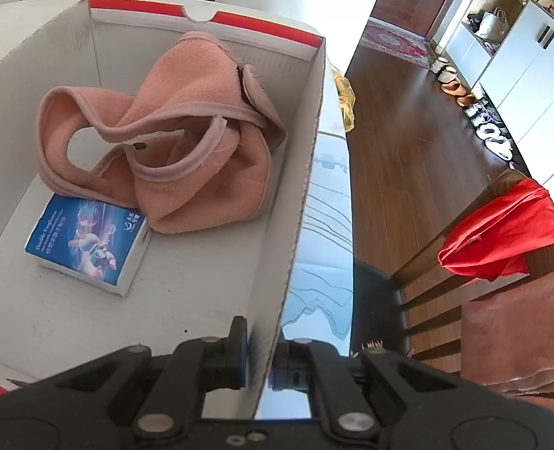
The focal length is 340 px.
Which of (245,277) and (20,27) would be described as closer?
(245,277)

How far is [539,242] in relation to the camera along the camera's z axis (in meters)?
0.34

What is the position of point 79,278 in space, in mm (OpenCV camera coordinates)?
(-126, 33, 189)

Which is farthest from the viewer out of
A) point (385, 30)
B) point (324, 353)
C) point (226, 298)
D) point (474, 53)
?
point (385, 30)

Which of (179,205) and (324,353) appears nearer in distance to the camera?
(324,353)

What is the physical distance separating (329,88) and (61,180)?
312 mm

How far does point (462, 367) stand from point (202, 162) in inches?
17.24

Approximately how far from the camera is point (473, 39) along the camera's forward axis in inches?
77.89

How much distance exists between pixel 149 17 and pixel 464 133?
209.3cm

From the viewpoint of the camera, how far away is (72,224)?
189 mm

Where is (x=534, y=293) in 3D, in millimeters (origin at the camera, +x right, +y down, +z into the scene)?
(322, 78, 328)

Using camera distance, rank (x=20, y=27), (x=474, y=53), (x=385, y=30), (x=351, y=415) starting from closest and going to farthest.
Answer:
(x=351, y=415) → (x=20, y=27) → (x=474, y=53) → (x=385, y=30)

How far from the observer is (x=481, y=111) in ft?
6.22

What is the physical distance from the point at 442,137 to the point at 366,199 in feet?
2.68

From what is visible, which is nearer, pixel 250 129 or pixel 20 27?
pixel 250 129

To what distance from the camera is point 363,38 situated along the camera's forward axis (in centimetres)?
214.3

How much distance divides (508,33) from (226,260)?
8.092 feet

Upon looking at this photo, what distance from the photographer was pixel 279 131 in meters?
0.25

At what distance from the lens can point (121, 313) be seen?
0.19 meters

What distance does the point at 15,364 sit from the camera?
156 millimetres

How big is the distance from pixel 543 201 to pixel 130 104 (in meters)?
0.47

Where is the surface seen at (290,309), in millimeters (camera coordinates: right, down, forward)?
(10, 57, 224)

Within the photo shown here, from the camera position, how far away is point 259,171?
0.760 feet
